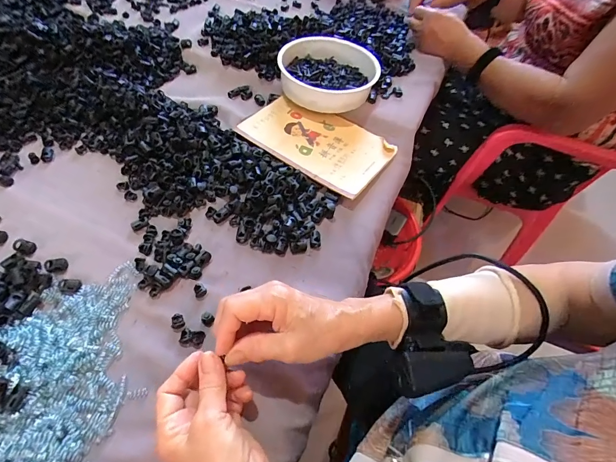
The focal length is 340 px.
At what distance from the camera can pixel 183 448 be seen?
0.230 metres

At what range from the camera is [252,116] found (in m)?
0.520

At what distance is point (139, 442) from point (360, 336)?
204mm

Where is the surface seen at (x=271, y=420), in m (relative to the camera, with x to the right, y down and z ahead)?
(-0.033, 0.168, 0.298)

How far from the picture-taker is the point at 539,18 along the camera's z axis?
65.2 cm

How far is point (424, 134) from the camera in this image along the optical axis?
2.440ft

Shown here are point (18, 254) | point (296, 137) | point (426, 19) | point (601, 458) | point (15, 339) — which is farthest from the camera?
point (426, 19)

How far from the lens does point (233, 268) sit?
1.255 feet

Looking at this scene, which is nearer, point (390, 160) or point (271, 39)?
point (390, 160)

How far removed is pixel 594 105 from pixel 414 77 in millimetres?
289

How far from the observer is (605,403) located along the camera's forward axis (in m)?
0.215

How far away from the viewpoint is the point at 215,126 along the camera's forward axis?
1.580 feet

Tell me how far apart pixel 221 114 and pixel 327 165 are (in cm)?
19.1

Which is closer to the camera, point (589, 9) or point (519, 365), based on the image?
point (519, 365)

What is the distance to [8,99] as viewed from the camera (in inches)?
17.25

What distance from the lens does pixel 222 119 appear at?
51.8cm

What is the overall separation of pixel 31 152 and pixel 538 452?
600 mm

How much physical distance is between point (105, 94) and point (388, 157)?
0.427 metres

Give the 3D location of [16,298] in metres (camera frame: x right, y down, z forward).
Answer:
(-0.284, 0.066, 0.305)

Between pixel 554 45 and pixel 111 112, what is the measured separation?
29.46 inches

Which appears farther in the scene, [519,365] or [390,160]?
[390,160]

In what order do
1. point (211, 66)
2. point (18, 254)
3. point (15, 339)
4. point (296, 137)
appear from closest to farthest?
point (15, 339) < point (18, 254) < point (296, 137) < point (211, 66)

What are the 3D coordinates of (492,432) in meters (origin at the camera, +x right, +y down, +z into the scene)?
(0.143, 0.159, 0.280)
